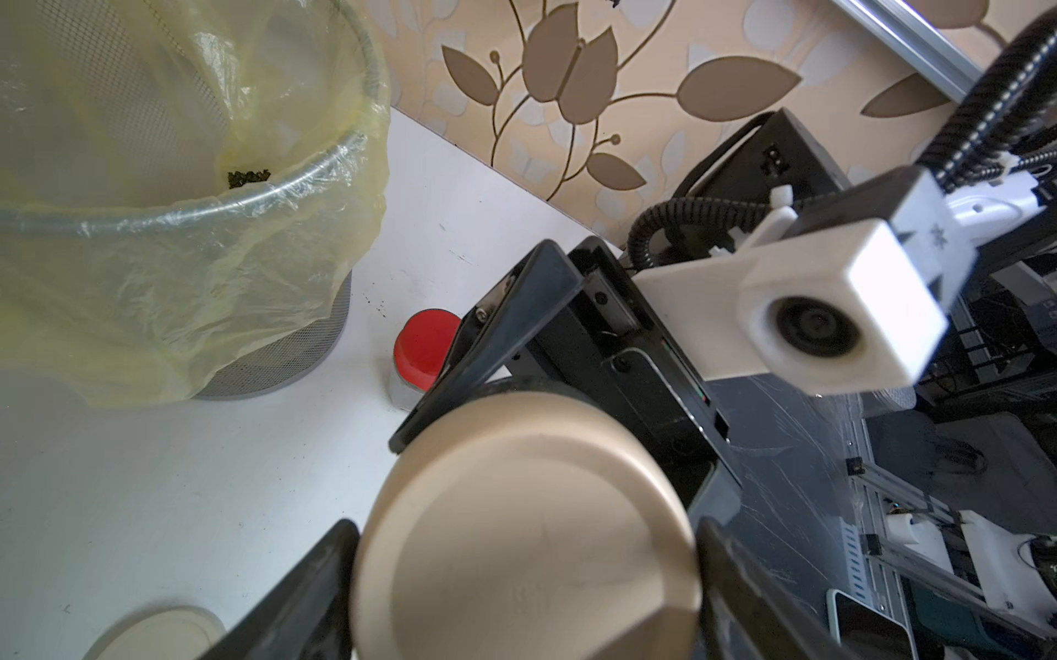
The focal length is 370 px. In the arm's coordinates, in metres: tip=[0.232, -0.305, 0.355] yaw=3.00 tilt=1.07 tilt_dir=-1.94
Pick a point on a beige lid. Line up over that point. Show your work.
Beige lid: at (527, 532)
Spot straight below the gripper: (528, 538)
Offset right in the image ≈ -0.006 m
Offset up in the image ≈ 0.000 m
Image right, in the arm's axes = (cos(yaw), sin(yaw)) = (cos(3.00), sin(3.00)) = (-0.990, 0.141)
Image up, in the arm's axes = (-sin(yaw), cos(yaw)) = (-0.141, -0.990)
Move = offset right * image right + offset up * image up = -0.006 * (-0.990, 0.141) + 0.000 * (-0.141, -0.990) = (0.006, -0.001) m
Target = tip + move = (0.232, -0.305) + (0.006, -0.001) = (0.238, -0.306) m
Distance to move = sqrt(0.006^2 + (-0.001)^2) = 0.006 m
Already lined up (within 0.02 m)? 0.006 < 0.02, so yes
